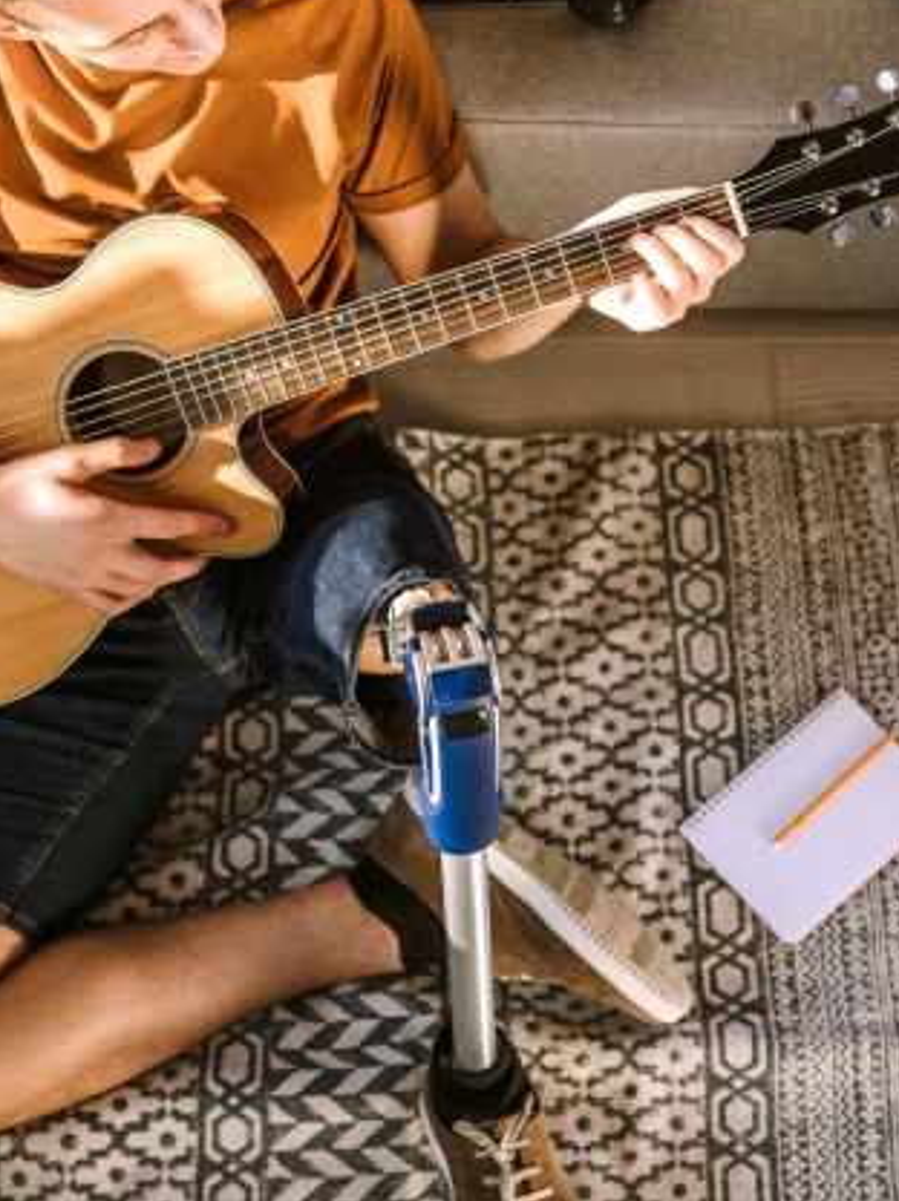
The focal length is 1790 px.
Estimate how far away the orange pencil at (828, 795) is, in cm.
191.9
